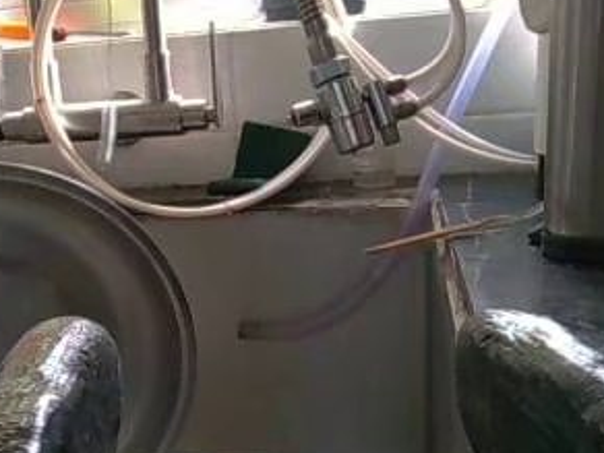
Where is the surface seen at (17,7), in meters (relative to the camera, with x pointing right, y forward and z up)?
(-0.259, 0.733, 0.200)

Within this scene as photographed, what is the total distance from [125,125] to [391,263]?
0.763ft

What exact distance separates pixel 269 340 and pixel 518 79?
0.878 ft

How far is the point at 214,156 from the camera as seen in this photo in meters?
0.68

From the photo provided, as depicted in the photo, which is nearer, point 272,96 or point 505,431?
point 505,431

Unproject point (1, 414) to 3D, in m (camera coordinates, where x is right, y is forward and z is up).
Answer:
(-0.026, 0.068, -0.016)

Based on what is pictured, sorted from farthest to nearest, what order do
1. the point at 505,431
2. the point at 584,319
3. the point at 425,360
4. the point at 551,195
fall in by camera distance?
1. the point at 425,360
2. the point at 551,195
3. the point at 584,319
4. the point at 505,431

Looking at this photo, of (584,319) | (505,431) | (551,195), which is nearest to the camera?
(505,431)

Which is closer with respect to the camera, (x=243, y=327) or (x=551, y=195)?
(x=551, y=195)

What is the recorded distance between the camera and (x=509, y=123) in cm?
63.9

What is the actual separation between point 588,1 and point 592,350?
1.123 ft

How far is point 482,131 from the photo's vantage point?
646 mm

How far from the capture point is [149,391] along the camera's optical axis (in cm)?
37.6

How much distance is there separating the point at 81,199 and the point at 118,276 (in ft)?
0.13

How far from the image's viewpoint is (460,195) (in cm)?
56.2

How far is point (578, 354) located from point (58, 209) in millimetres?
331

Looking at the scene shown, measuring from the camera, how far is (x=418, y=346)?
630 mm

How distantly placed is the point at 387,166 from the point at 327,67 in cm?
18.1

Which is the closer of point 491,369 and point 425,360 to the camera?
point 491,369

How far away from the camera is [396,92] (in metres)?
0.50

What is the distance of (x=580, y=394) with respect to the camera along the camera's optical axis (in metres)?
0.08

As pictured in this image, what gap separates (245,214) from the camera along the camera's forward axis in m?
0.63

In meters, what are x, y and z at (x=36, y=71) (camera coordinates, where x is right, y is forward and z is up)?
(-0.212, 0.640, 0.124)
